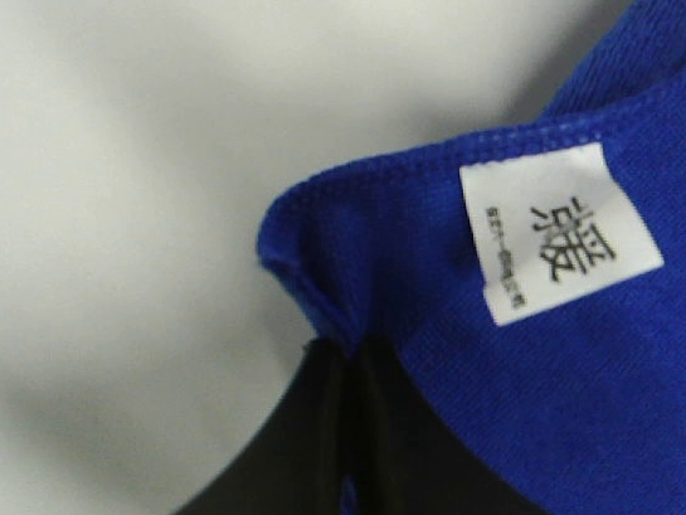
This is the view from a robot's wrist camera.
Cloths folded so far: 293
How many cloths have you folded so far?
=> 293 cloths
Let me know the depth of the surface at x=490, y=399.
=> around 15.0 cm
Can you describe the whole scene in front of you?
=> A piece of deep blue fabric with a stitched edge lies on a pale, plain surface. A small white label with dark printed characters is attached to it. Dark, blurry gripper fingers come in from the bottom and meet near the fabric's edge.
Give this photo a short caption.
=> A gripper's dark fingertips meet at the edge of a blue cloth with a label.
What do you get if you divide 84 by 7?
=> 84 divided by 7 is 12.
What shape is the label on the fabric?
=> It is roughly rectangular.
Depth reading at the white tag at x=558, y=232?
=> around 15.1 cm
